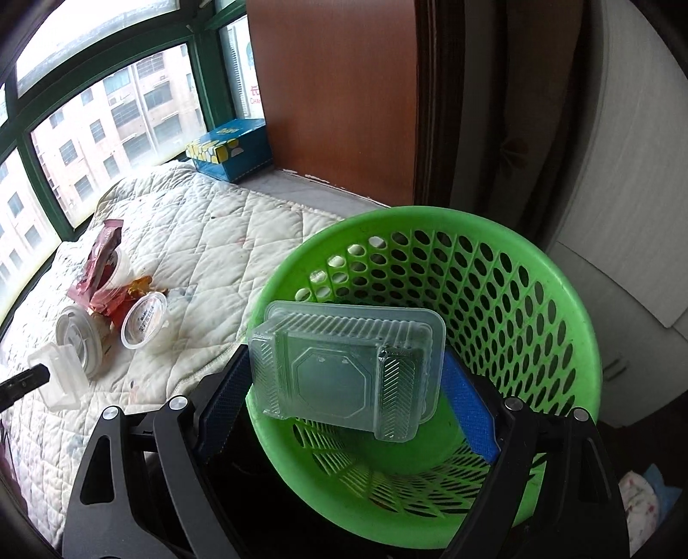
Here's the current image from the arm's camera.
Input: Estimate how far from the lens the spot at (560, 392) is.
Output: I'd say 5.8 inches.
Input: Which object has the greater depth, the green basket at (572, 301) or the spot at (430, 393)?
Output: That's the green basket at (572, 301).
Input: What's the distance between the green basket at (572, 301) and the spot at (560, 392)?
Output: It comes to 3.1 inches.
